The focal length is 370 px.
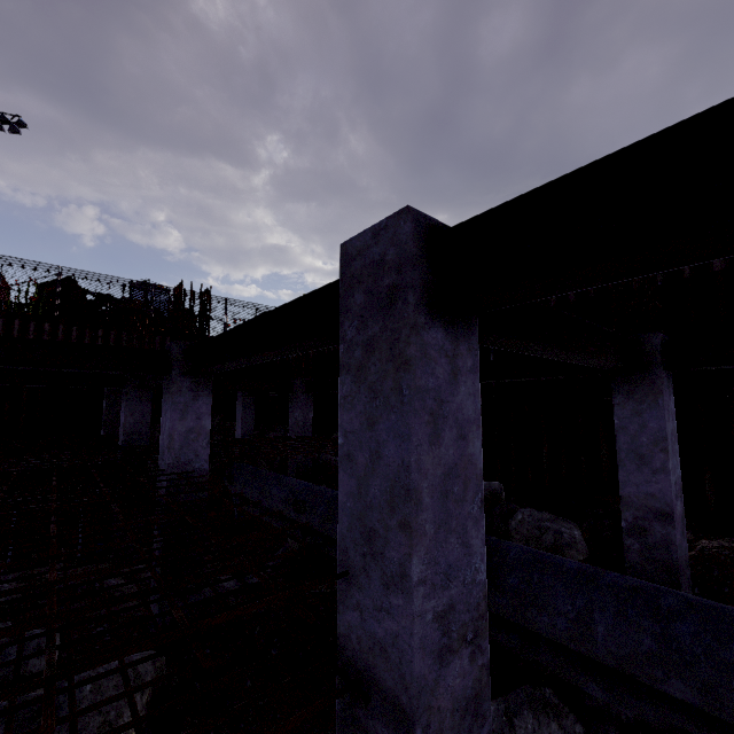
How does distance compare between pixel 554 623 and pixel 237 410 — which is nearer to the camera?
pixel 554 623

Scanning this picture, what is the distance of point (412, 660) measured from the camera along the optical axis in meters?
1.68

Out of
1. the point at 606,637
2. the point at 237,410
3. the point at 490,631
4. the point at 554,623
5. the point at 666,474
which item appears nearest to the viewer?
the point at 606,637

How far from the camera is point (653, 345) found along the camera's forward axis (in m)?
5.14

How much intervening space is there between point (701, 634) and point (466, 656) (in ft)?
5.97

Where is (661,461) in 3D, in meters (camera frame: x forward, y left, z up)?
(4.98, -3.99, -1.28)

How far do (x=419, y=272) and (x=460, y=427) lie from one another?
88cm

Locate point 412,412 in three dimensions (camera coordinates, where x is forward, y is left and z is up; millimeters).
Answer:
(1806, -223, -223)

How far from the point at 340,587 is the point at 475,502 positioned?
92cm

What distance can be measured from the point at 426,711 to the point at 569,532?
623 centimetres

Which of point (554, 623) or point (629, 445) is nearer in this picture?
point (554, 623)

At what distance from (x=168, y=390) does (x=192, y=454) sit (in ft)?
3.56

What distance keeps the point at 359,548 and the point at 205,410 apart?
4691mm

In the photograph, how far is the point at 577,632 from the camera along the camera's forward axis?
294 cm

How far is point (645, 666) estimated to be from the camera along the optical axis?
8.55 ft

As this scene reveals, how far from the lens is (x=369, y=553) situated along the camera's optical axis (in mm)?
1952

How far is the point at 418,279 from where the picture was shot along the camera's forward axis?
192 centimetres

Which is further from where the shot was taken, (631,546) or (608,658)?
(631,546)

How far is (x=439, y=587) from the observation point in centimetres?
182

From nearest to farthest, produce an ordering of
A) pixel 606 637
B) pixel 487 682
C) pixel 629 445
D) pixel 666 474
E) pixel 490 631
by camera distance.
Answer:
pixel 487 682 → pixel 606 637 → pixel 490 631 → pixel 666 474 → pixel 629 445

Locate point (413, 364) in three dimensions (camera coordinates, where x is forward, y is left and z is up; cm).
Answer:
(184, -23, 1)

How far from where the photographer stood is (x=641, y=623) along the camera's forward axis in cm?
267

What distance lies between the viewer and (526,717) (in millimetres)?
3590
